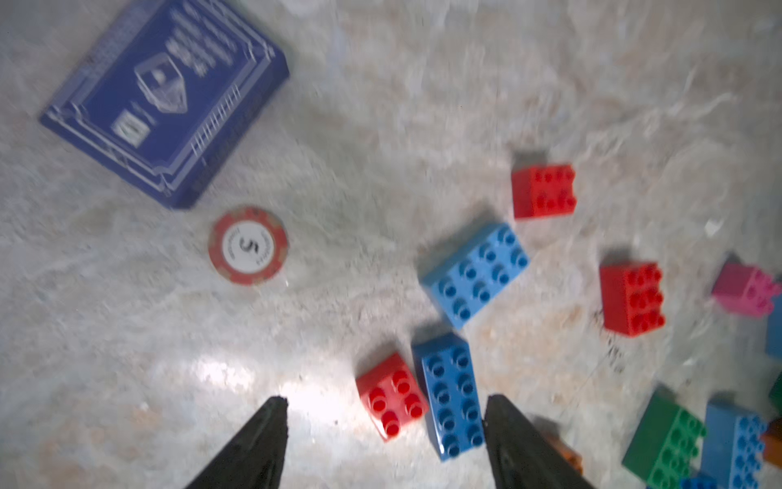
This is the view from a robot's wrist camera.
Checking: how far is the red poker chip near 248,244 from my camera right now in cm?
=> 15.2 cm
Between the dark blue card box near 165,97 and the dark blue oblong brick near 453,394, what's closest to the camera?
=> the dark blue card box
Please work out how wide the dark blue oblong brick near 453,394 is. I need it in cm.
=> 3.1 cm
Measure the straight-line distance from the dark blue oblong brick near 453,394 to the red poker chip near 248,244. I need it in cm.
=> 14.7 cm
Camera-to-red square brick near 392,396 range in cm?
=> 15.7 cm
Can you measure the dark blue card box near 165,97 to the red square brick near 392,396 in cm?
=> 18.0 cm
